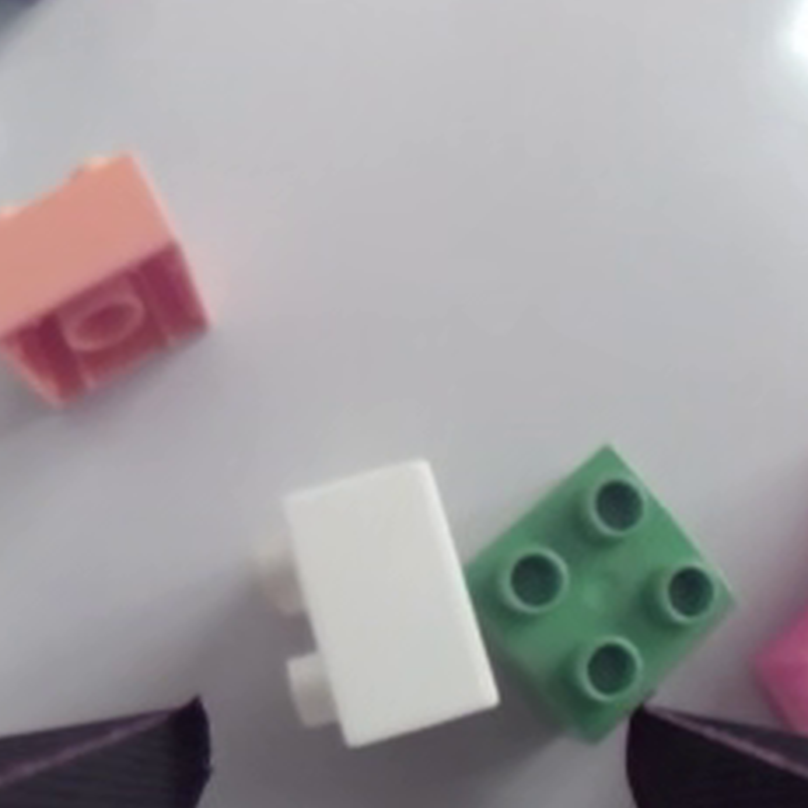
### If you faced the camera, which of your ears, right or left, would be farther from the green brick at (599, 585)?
right

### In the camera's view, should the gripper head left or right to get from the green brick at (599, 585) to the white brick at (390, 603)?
left

